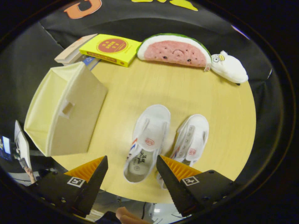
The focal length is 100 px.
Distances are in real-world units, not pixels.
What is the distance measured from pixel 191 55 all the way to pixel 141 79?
0.699 feet

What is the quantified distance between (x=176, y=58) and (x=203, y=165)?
41.5cm

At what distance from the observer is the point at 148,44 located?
0.28m

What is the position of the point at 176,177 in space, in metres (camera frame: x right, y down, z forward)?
(0.032, 0.078, 0.081)

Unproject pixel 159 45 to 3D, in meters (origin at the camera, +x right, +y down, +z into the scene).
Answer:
(0.046, -0.259, 0.264)

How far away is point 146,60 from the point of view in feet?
1.16

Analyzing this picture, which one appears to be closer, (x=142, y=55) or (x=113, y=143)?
(x=113, y=143)

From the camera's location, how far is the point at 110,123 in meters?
0.29

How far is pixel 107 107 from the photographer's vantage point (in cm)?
30.8

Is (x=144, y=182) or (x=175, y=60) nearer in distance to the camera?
(x=144, y=182)

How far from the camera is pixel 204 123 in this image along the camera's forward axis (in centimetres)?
23.6

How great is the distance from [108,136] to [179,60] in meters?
0.38

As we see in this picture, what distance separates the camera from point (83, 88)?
19.9 centimetres

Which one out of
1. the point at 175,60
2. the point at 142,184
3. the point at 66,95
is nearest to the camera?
the point at 66,95

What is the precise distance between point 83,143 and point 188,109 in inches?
13.38

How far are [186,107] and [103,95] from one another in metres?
0.27

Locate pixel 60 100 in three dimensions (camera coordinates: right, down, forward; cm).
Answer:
(-17.7, -2.8, 14.1)

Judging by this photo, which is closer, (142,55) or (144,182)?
(144,182)

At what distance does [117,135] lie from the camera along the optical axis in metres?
0.28

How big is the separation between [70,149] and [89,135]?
87 mm

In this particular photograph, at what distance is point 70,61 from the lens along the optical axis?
0.30 meters

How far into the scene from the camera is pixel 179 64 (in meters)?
0.37

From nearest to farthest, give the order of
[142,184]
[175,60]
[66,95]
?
1. [66,95]
2. [142,184]
3. [175,60]
